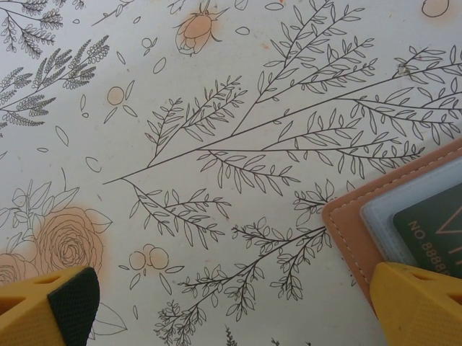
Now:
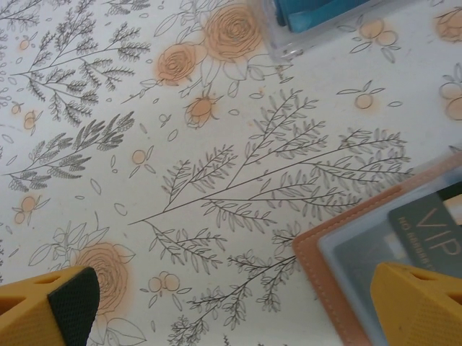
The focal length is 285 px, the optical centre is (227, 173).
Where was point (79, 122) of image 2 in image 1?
[39, 52]
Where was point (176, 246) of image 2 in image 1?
[164, 211]
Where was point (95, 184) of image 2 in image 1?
[61, 133]
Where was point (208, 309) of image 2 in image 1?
[206, 294]
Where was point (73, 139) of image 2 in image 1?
[32, 75]
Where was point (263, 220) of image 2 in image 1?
[282, 177]
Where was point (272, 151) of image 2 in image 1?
[296, 82]
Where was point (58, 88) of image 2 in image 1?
[11, 8]
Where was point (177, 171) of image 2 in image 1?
[166, 114]
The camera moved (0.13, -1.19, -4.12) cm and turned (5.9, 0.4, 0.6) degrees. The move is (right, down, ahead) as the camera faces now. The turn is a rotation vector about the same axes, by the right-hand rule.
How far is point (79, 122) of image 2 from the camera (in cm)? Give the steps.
Same point in image 1: (39, 52)
Lens distortion: small
Without the rotation = (39, 52) rotated by (-5.9, -0.4, -0.6) degrees = (42, 87)
Parallax in x = 42 - 79 = -37 px
Pixels from centre = 42 - 227 = -185 px
Depth = (focal length * move right - pixels from centre * move ahead) / parallax = (285 * 0.13 - (-185) * (-4.12)) / (-37) = (37.05 - 762.2) / (-37) = -725.15 / (-37) = 19.6 cm
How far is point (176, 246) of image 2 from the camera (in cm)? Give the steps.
Same point in image 1: (164, 211)
Lens distortion: small
Without the rotation = (164, 211) rotated by (-5.9, -0.4, -0.6) degrees = (161, 242)
Parallax in x = 161 - 176 = -15 px
Pixels from centre = 161 - 227 = -66 px
Depth = (focal length * move right - pixels from centre * move ahead) / parallax = (285 * 0.13 - (-66) * (-4.12)) / (-15) = (37.05 - 271.92) / (-15) = -234.87 / (-15) = 15.7 cm
